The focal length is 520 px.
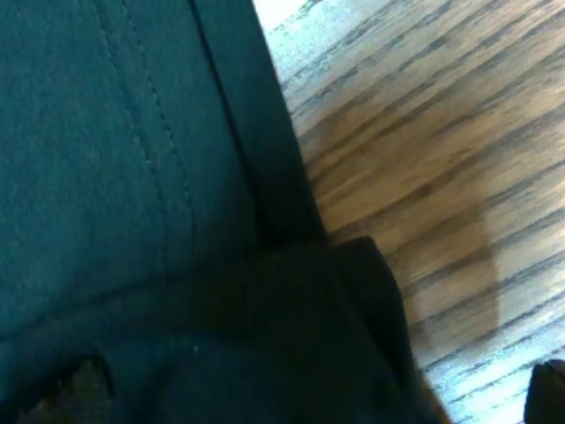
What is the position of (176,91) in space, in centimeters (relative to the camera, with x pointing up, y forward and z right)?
(2.4, 10.5, -2.1)

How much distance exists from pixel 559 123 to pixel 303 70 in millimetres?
52

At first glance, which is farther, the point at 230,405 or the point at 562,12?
the point at 230,405

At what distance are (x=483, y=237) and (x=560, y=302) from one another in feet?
0.074

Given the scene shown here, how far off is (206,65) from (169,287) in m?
0.047

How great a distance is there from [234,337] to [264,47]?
6.0cm

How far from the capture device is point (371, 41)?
100 millimetres

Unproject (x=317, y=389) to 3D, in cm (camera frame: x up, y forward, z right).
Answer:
(-3.9, 11.5, 0.8)

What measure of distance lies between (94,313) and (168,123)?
44mm

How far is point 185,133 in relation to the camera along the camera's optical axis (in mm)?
106

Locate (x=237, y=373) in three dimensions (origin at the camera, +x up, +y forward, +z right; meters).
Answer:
(-0.035, 0.115, -0.010)

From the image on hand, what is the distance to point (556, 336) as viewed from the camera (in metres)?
0.110

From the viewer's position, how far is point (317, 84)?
0.335 feet

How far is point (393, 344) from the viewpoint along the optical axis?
4.41 inches

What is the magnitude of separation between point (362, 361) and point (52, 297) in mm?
68

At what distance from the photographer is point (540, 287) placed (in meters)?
0.108

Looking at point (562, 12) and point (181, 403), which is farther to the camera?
point (181, 403)

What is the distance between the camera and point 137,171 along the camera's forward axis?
0.356 ft

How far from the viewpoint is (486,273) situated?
108 mm

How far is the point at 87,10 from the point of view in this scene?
10.2cm
